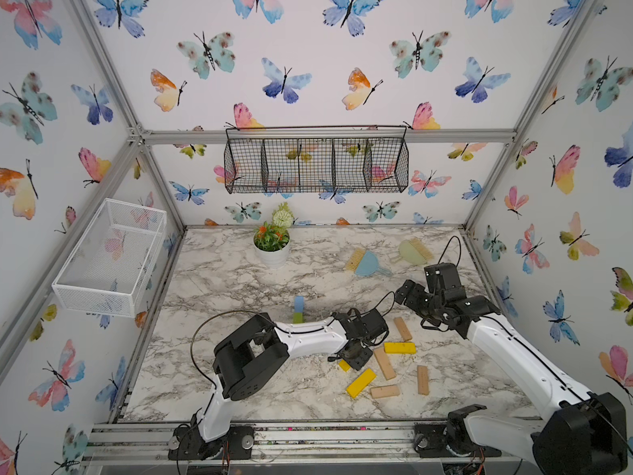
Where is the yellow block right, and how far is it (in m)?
(390, 347), 0.908 m
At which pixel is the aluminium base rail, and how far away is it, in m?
(290, 440), 0.766 m
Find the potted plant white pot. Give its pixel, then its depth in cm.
(271, 240), 97.6 cm
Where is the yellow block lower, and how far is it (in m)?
(361, 382), 0.844 m
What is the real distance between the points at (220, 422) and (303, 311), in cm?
44.3
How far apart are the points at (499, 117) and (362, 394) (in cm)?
91.6
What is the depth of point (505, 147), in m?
0.98
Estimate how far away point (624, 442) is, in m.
0.41
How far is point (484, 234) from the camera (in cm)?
116.9
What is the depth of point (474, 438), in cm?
62.7
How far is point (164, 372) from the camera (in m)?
0.87
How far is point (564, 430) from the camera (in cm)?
39.4
